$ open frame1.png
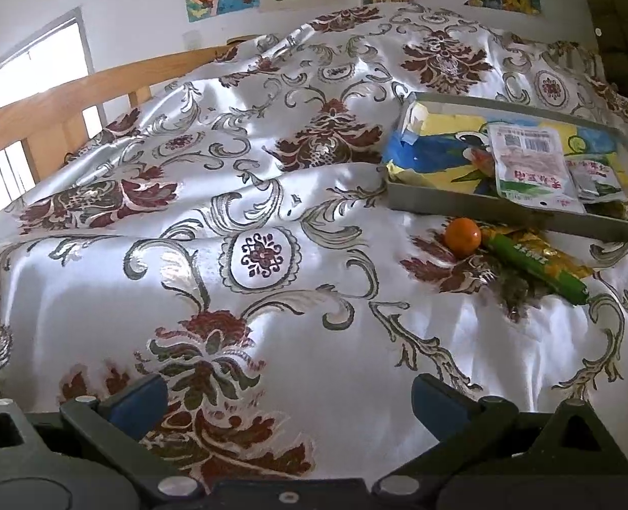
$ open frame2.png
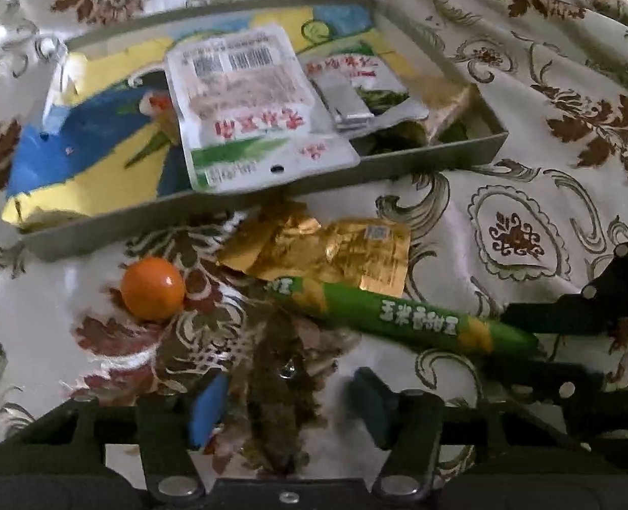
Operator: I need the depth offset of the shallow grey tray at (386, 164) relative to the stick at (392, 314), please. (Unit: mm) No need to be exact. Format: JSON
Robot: {"value_mm": 65}
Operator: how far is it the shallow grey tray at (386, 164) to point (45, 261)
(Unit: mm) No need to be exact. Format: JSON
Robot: {"value_mm": 229}
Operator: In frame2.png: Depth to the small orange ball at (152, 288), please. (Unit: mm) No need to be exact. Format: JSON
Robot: {"value_mm": 177}
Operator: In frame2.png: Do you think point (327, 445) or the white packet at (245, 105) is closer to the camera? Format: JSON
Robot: {"value": "point (327, 445)"}
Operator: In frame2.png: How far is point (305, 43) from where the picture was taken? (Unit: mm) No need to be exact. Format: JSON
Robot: {"value_mm": 343}
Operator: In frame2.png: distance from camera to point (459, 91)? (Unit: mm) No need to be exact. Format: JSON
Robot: {"value_mm": 264}
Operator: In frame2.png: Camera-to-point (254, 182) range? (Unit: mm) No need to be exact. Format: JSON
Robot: {"value_mm": 203}
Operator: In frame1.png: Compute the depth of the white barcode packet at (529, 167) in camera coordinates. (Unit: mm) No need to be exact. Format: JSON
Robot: {"value_mm": 360}
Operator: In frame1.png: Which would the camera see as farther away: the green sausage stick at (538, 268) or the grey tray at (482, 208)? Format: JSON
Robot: {"value": "grey tray"}
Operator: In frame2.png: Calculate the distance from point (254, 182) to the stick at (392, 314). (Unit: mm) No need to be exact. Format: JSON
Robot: {"value_mm": 101}
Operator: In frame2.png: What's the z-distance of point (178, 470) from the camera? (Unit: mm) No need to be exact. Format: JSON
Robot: {"value_mm": 59}
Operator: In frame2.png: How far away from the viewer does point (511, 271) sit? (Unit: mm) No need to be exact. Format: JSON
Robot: {"value_mm": 202}
